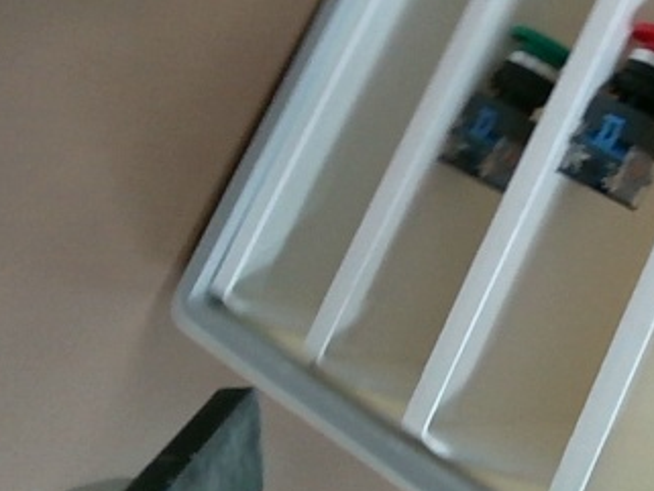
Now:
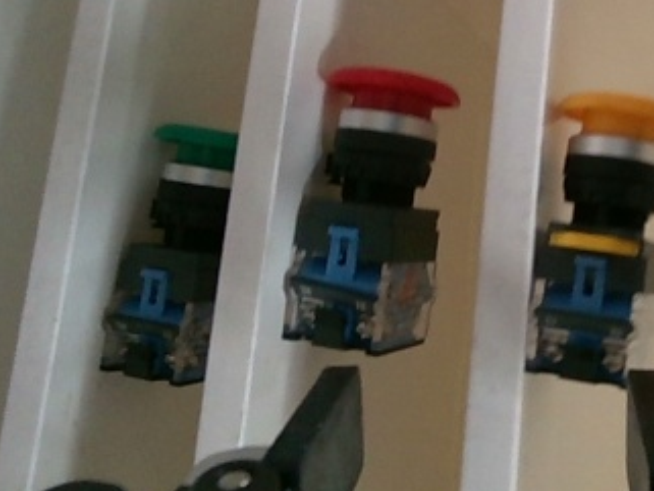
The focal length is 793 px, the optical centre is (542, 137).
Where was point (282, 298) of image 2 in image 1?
[564, 148]
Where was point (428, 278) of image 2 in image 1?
[652, 171]
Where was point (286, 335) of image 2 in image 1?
[559, 169]
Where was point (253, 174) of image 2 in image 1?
[578, 66]
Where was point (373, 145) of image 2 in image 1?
[649, 75]
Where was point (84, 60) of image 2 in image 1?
out of view
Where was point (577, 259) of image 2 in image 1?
out of view
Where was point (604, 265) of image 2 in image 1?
out of view
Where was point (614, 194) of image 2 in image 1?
out of view
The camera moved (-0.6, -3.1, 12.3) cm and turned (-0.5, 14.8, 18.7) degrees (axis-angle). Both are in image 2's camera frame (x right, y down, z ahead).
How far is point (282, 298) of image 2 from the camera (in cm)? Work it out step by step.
In image 1: (564, 148)
Lens distortion: small
With the camera's turn undone = (564, 148) rotated by (0.5, -14.8, -18.7) degrees = (361, 167)
Disparity in y = 167 - 298 = -131 px
Pixels from centre = 167 - 137 = 30 px
Depth = (focal length · move down - pixels from centre · move ahead) / disparity = (793 · (-3.1) - 30 · 12.3) / (-131) = (-2458.3 - 369) / (-131) = -2827.3 / (-131) = 21.6 cm
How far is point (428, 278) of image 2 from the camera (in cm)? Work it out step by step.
In image 1: (652, 171)
Lens distortion: small
With the camera's turn undone = (652, 171) rotated by (0.5, -14.8, -18.7) degrees = (454, 160)
Disparity in y = 160 - 278 = -118 px
Pixels from centre = 160 - 137 = 23 px
Depth = (focal length · move down - pixels from centre · move ahead) / disparity = (793 · (-3.1) - 23 · 12.3) / (-118) = (-2458.3 - 282.9) / (-118) = -2741.2 / (-118) = 23.2 cm
